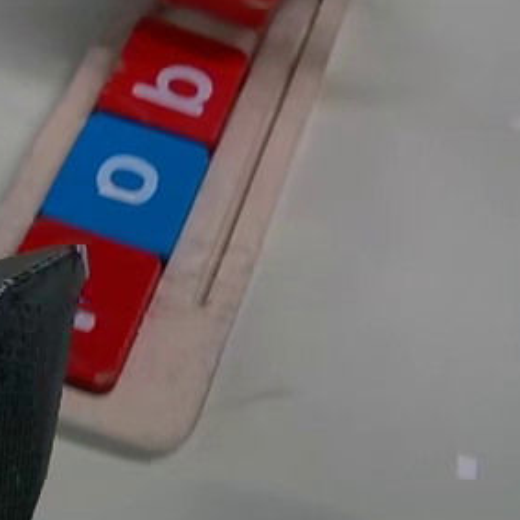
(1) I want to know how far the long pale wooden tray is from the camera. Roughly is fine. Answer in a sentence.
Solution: The long pale wooden tray has a depth from the camera of 0.15 metres.
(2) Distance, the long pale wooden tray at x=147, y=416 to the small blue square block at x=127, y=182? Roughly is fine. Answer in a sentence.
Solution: Taking depth into account, the long pale wooden tray at x=147, y=416 and the small blue square block at x=127, y=182 are 0.05 metres apart.
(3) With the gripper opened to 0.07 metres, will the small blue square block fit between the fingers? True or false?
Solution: true
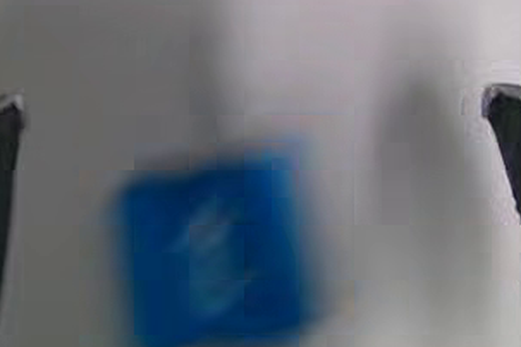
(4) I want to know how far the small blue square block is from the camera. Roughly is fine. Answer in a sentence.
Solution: The small blue square block has a depth from the camera of 0.12 metres.
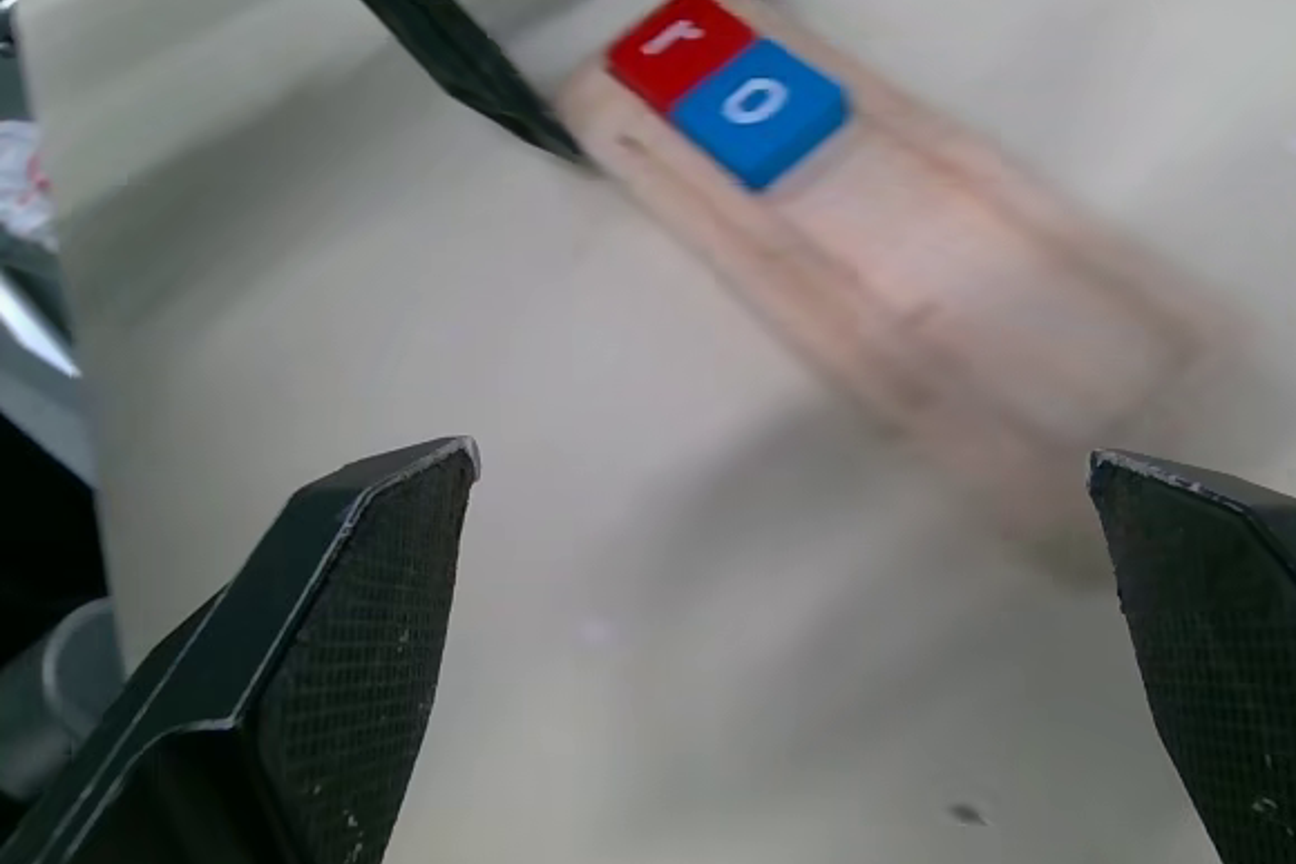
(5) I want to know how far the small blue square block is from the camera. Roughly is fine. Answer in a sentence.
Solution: The small blue square block has a depth from the camera of 0.22 metres.
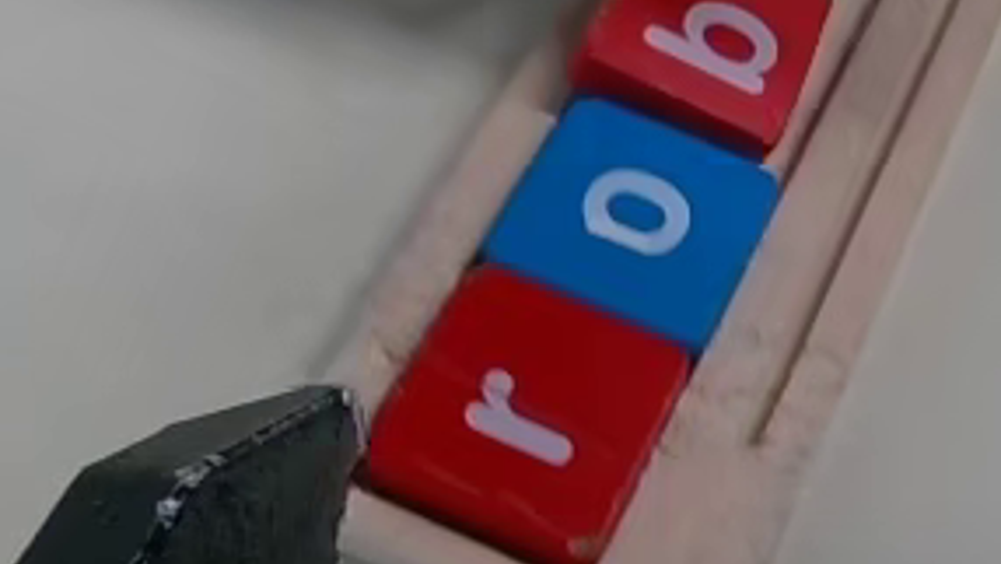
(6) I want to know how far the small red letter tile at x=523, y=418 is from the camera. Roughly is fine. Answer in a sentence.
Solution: The small red letter tile at x=523, y=418 has a depth from the camera of 0.17 metres.
